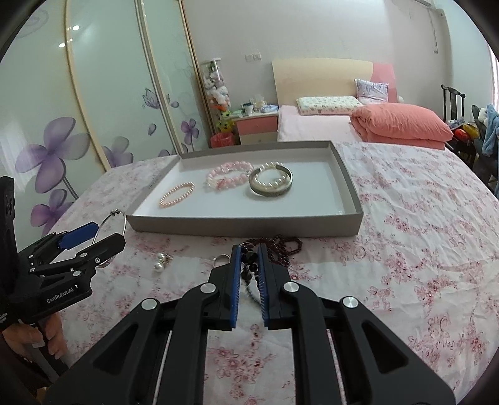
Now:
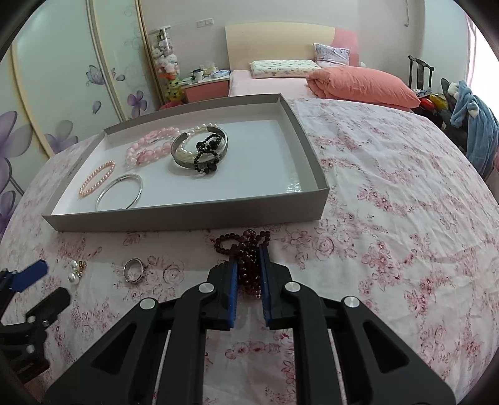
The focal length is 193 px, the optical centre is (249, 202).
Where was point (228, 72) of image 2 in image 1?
[277, 107]
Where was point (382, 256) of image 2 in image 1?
[399, 261]
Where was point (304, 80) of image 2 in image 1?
[347, 117]
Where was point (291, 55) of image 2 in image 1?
[334, 92]
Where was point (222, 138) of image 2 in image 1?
[287, 174]
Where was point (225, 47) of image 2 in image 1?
[272, 83]
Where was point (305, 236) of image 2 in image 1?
[347, 245]
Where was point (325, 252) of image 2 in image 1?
[359, 256]
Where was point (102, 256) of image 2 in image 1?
[189, 252]
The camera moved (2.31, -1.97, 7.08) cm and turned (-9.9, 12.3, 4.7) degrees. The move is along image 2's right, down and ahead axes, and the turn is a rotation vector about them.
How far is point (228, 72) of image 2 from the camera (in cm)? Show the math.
Same point in image 1: (277, 107)
Lens distortion: too large to triangulate
Depth ~ 162.4 cm
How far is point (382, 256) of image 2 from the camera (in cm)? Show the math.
Same point in image 1: (399, 261)
Lens distortion: too large to triangulate
Depth ~ 11.6 cm
